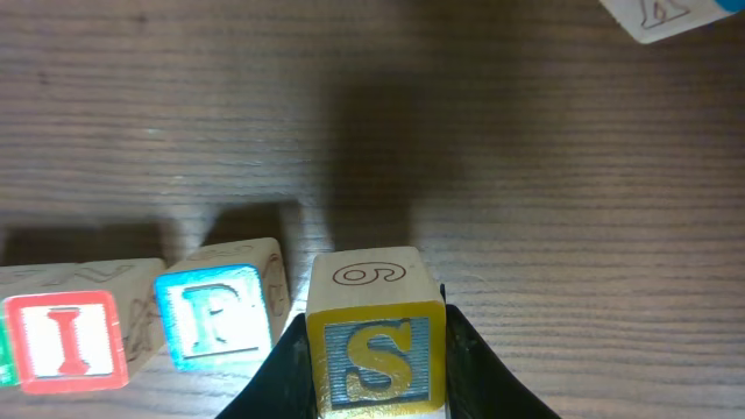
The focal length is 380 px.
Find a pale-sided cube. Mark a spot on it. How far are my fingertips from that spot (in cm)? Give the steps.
Where the fingertips would meet: pixel (368, 346), depth: about 9.5 cm
Pale-sided cube: pixel (376, 304), depth: about 8.3 cm
Ahead = object depth - fingertip depth = 8.3 - 9.5 = -1.2 cm
Right of the fingertips: about 0.2 cm
Down from the fingertips: about -1.4 cm
Straight-line distance = sqrt(ahead^2 + right^2 + down^2) = sqrt((-1.2)^2 + 0.2^2 + (-1.4)^2) = 1.9 cm
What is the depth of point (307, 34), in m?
0.123
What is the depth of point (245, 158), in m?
0.129
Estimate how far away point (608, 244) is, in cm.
13.8
